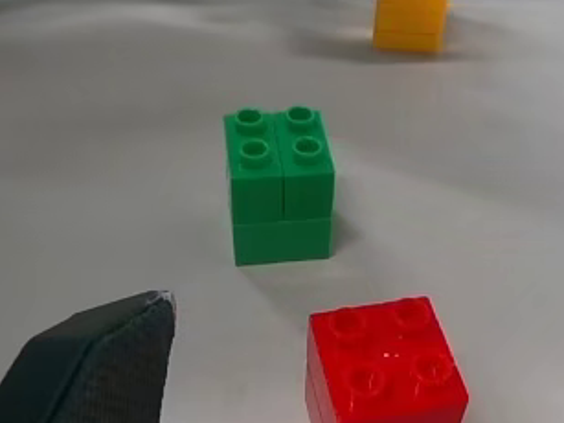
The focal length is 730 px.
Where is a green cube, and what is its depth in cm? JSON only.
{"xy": [311, 173], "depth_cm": 20.9}
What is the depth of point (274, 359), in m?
0.205
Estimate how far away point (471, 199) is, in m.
0.259
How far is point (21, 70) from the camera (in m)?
0.286
